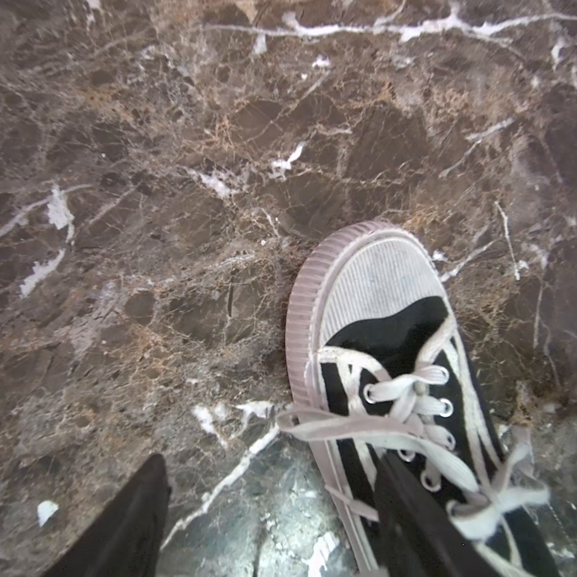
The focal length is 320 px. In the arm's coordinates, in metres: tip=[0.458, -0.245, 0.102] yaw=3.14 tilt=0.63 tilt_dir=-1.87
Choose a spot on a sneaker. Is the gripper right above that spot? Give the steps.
Sneaker: at (385, 391)
Where the gripper would land: (231, 408)
Gap right in the picture ~ 0.068 m
Gap up in the picture ~ 0.012 m
Picture right, in the arm's axes = (cos(yaw), sin(yaw)) = (cos(3.14), sin(3.14)) = (-1.000, 0.002)
Picture up, in the arm's axes = (-sin(yaw), cos(yaw)) = (-0.002, -1.000)
Move = gap right * picture right + gap up * picture up = 0.068 * (-1.000, 0.002) + 0.012 * (-0.002, -1.000) = (-0.068, -0.012) m
Goal = tip + move = (0.458, -0.245) + (-0.068, -0.012) = (0.390, -0.257) m
Distance to move = sqrt((-0.068)**2 + (-0.012)**2) = 0.069 m
Lined up (within 0.02 m)? 0.069 >= 0.02, so no
